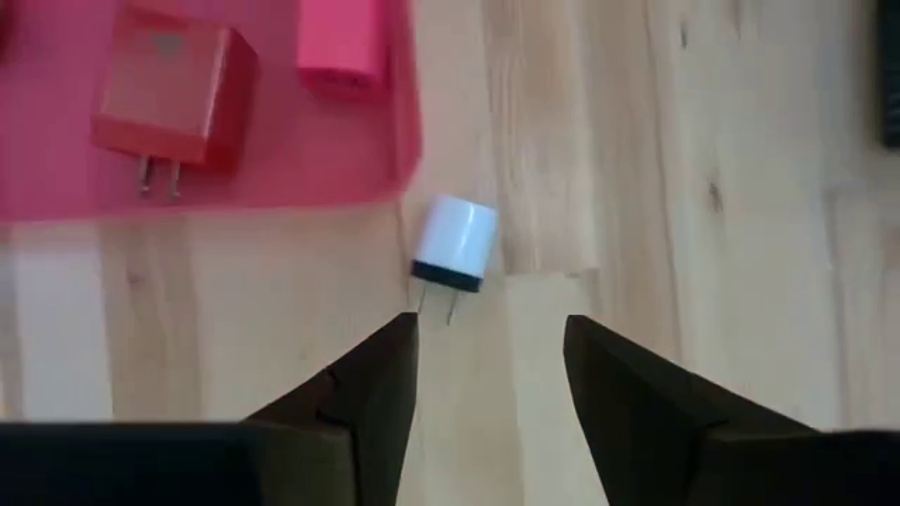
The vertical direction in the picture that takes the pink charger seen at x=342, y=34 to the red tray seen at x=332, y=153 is down.
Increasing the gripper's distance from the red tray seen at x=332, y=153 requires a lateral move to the right.
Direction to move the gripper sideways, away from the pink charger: right.
